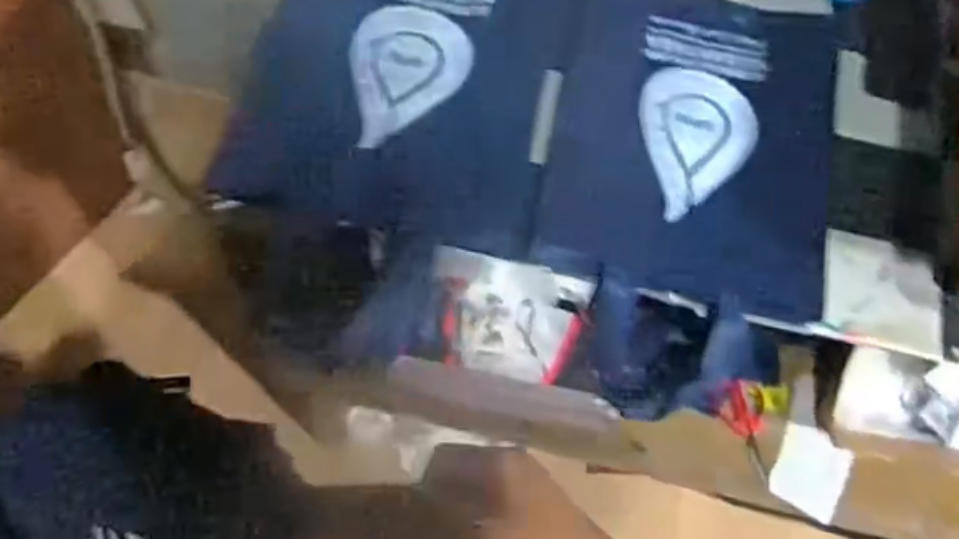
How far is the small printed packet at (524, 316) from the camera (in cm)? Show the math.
Endpoints: (435, 264), (590, 302)
Actual span ≈ 23.1 cm
Span in pixels = sqrt((590 - 435)^2 + (302 - 264)^2) = 160 px
Focal length ≈ 920 px
Distance = focal length * actual span / span in pixels = 920 * 23.1 / 160 = 132.8 cm
